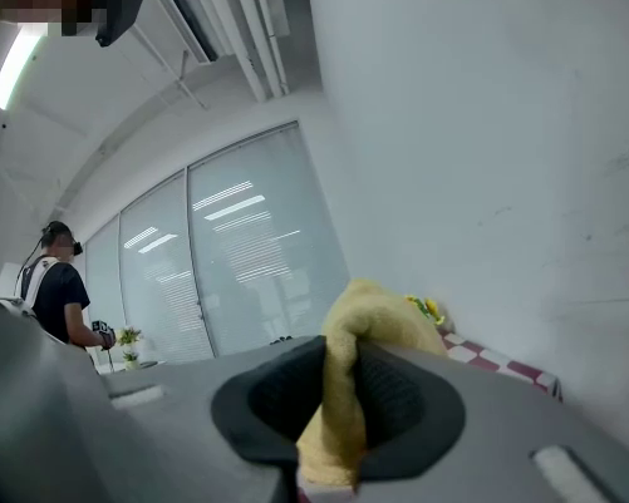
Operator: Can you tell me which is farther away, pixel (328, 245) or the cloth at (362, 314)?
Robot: Pixel (328, 245).
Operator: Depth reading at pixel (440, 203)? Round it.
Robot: 41 centimeters.
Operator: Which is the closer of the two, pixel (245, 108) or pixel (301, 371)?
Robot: Pixel (301, 371).
